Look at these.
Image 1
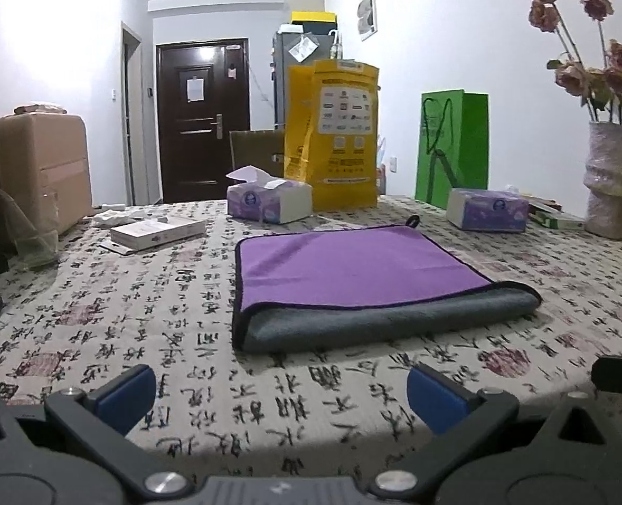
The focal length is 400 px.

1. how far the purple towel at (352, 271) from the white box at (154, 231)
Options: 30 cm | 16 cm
30 cm
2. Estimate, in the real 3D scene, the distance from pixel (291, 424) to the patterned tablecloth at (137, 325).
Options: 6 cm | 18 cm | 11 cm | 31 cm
18 cm
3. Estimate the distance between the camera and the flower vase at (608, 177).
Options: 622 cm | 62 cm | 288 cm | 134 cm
62 cm
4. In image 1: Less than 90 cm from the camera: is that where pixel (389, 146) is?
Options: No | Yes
No
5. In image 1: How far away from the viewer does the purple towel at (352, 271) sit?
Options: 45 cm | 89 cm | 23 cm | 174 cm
45 cm
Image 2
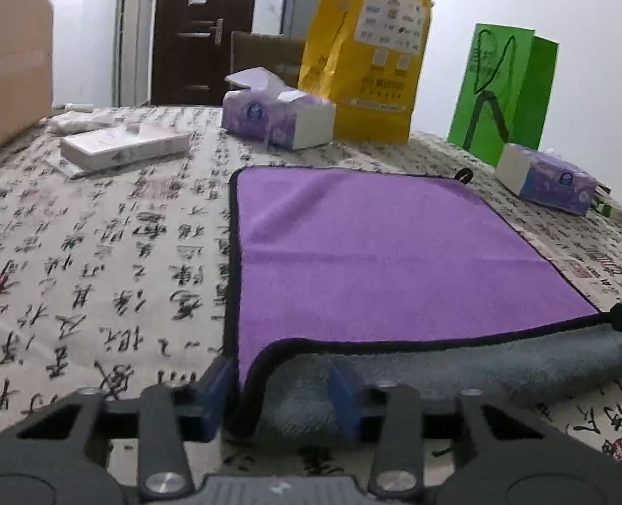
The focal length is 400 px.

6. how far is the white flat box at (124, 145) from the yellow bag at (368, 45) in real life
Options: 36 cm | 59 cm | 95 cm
36 cm
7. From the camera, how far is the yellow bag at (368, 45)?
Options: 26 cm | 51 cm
51 cm
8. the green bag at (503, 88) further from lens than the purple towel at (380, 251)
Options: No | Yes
Yes
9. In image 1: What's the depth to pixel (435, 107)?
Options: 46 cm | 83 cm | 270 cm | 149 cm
83 cm
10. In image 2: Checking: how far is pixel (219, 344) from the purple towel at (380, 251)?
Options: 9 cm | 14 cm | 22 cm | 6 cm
14 cm
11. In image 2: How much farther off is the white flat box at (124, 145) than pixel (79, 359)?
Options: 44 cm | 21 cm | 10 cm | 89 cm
21 cm
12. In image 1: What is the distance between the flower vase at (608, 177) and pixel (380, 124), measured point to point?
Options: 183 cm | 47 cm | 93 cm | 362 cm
183 cm
